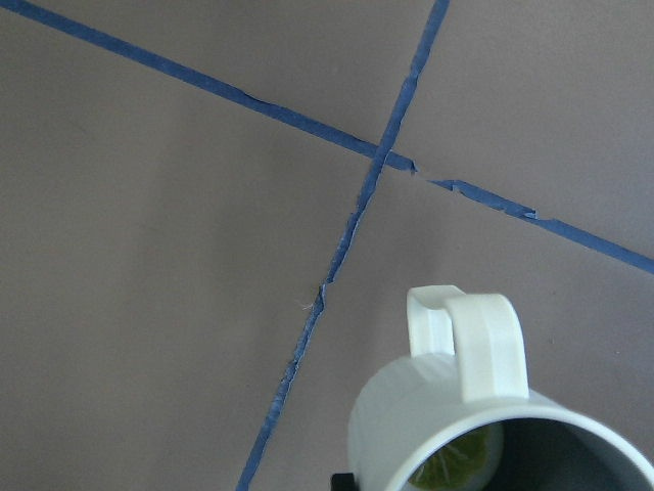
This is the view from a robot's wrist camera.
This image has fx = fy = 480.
(1) Can the camera see the cup right now? (Y/N)
Solution: Y
(2) Find the tabletop and give the pixel.
Solution: (x=154, y=256)
